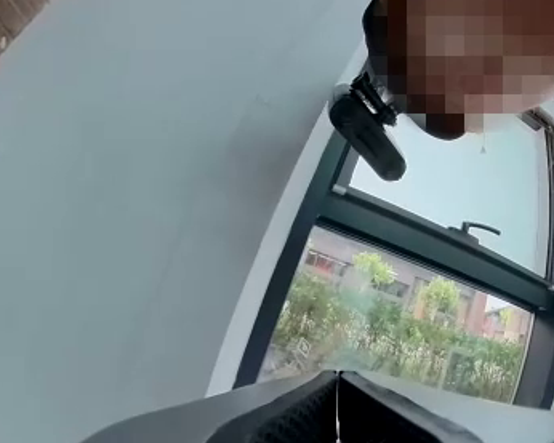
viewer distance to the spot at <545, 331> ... 43.7 centimeters
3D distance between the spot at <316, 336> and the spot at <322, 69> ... 60.1 centimeters
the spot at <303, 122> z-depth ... 31.5 centimeters
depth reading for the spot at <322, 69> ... 34.3 centimeters
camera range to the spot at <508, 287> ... 50.1 centimeters
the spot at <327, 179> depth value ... 56.8 centimeters
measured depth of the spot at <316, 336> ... 59.5 centimeters
